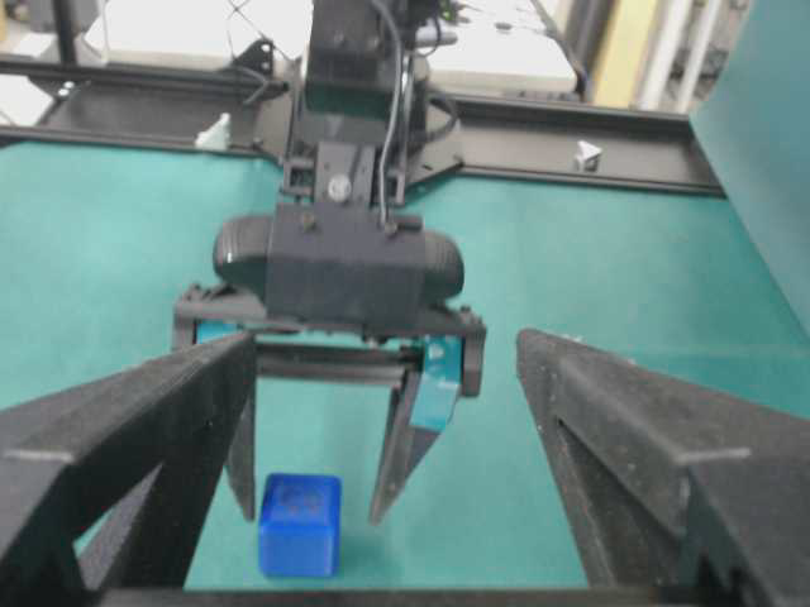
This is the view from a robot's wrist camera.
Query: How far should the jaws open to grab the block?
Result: Maybe 3.7 cm.
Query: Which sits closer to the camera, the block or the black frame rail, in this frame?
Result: The closer one is the block.
